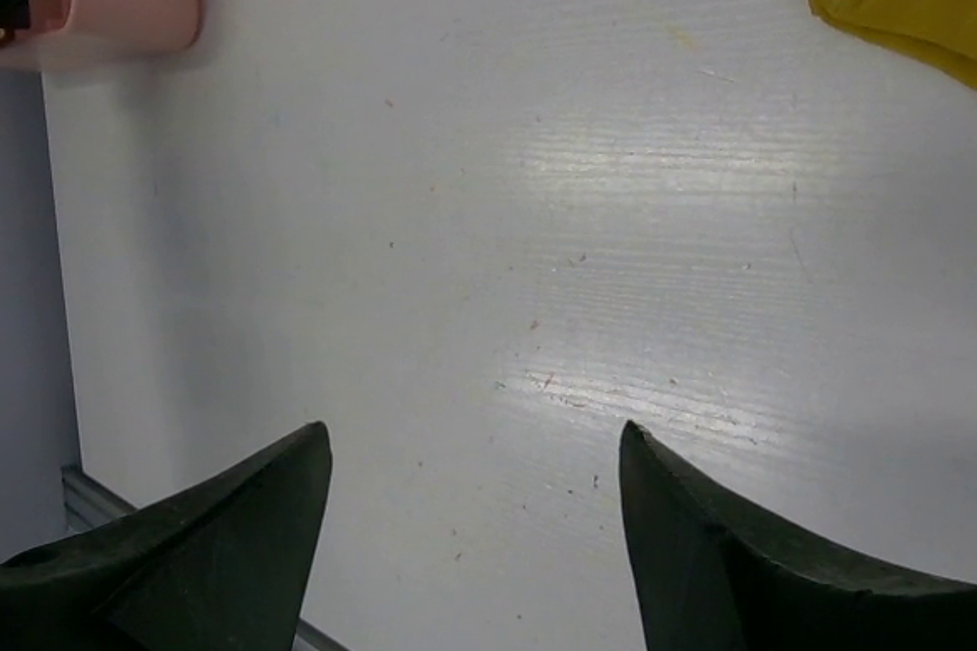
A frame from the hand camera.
- Should the pink tray located at x=97, y=10 be moved right or left so that it lands in the horizontal middle of the photo?
= right
- Left or right: which lateral move takes the gripper toward the yellow sock located at x=944, y=12?
= right
- To reach where the pink tray located at x=97, y=10 sits, must the yellow sock located at x=944, y=12 move closer to the camera or farther from the camera?
= farther
